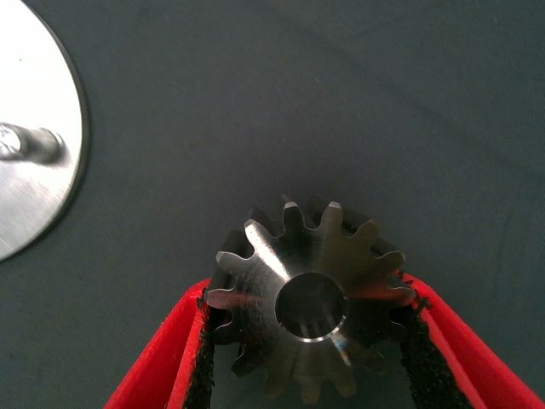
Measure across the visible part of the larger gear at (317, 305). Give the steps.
Physical size ≈ 4.1 cm
Opposite edges: (228, 251), (376, 342)
Size in the image = √((376 - 228)² + (342 - 251)²) = 174 px
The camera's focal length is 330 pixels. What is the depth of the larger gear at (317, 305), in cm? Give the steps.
Depth = focal length × physical size / size in the image = 330 × 4.1 / 174 = 7.8 cm
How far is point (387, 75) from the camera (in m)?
0.152
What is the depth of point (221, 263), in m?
0.074
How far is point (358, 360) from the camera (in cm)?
7.7
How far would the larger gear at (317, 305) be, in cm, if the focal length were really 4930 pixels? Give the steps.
Depth = focal length × physical size / size in the image = 4930 × 4.1 / 174 = 116.2 cm
